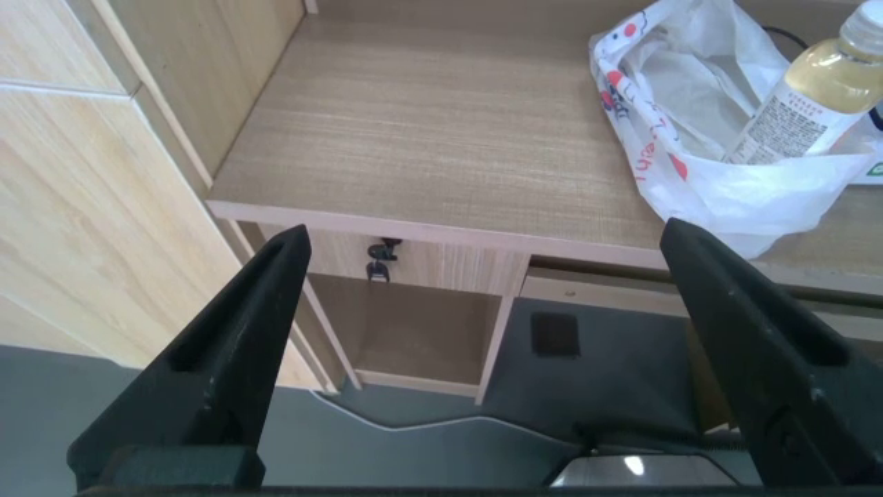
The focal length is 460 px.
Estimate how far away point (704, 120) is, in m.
0.494
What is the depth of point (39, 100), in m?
0.347
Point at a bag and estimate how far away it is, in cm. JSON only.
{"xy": [687, 61], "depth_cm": 52.9}
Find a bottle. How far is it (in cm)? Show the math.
Location: (829, 89)
Endpoints: (789, 67), (848, 128)
Size in the image = √((848 − 789)² + (128 − 67)²) = 85 px
Real size ≈ 6.2 cm
Depth = focal length × real size ÷ size in the image = 460 × 6.2 ÷ 85 = 33.6 cm
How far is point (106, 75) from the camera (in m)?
0.318
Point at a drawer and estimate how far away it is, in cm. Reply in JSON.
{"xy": [446, 267], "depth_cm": 49.5}
